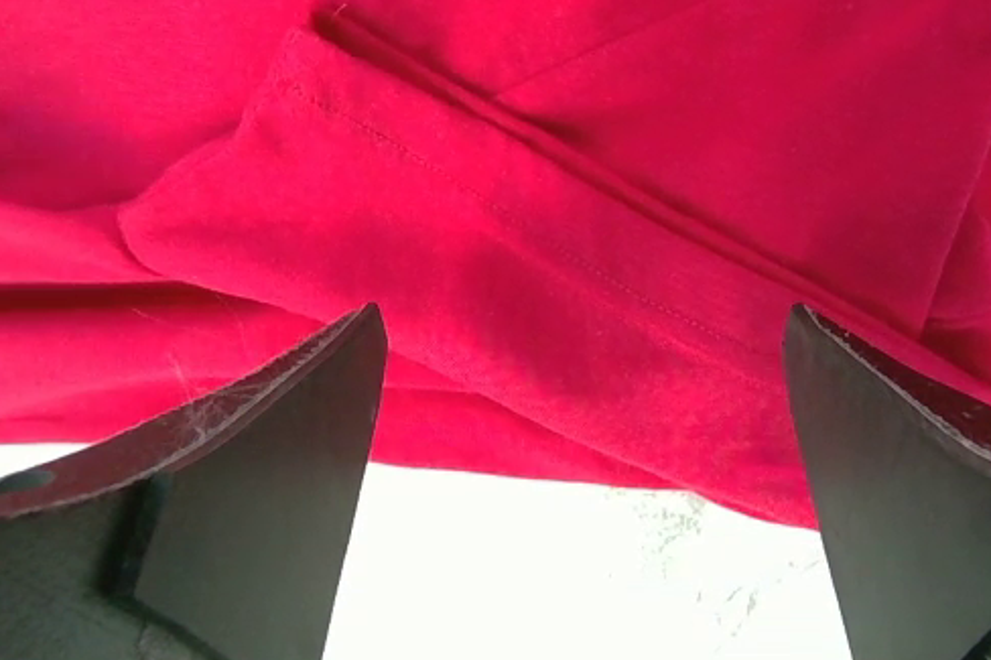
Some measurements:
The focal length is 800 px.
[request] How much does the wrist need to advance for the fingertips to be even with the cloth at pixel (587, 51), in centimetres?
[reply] around 6 cm
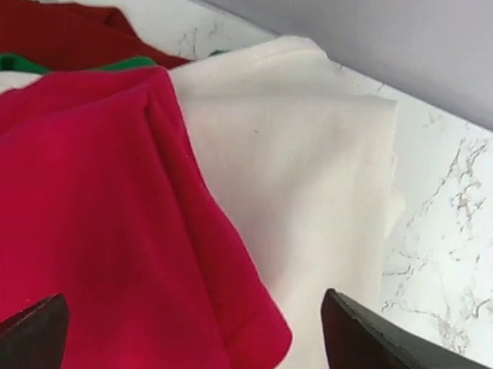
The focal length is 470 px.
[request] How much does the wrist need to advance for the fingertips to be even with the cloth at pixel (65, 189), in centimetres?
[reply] around 5 cm
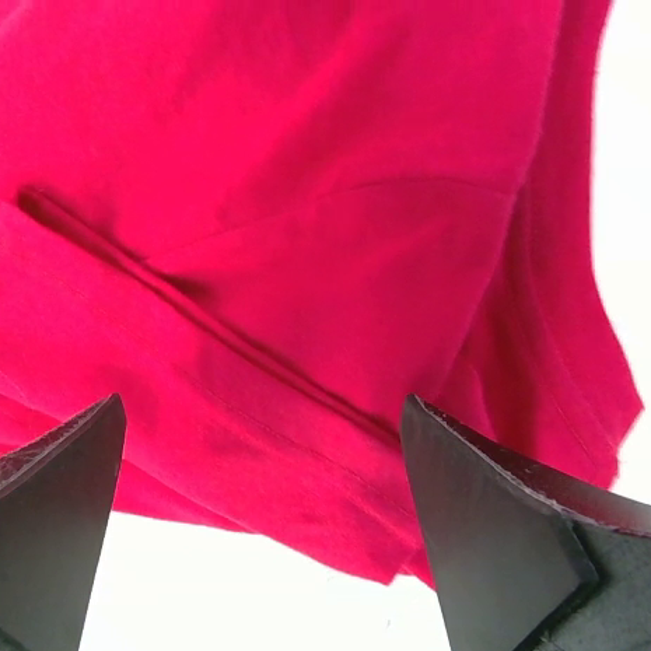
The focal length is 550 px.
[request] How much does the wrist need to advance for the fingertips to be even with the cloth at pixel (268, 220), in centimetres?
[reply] around 6 cm
